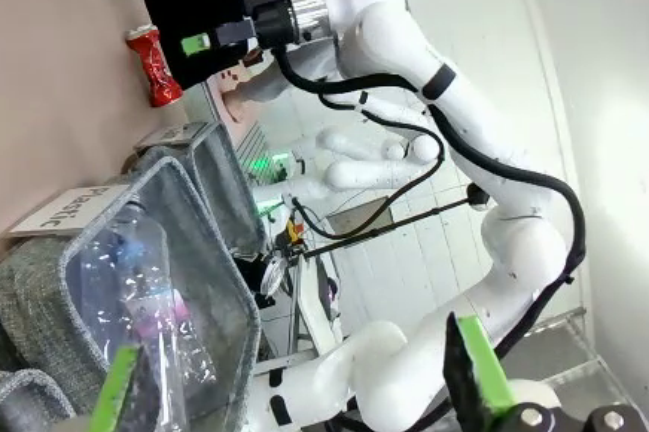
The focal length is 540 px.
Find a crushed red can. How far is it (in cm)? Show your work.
Position in the image: (143, 43)
Edges: (139, 27), (169, 103)
Span in the image = sqrt((169 - 139)^2 + (103 - 27)^2) = 82 px
True span: about 12.6 cm
Depth = focal length * true span / span in the image = 540 * 12.6 / 82 = 83.0 cm
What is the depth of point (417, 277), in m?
3.62
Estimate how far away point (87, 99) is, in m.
0.61
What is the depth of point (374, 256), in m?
3.59
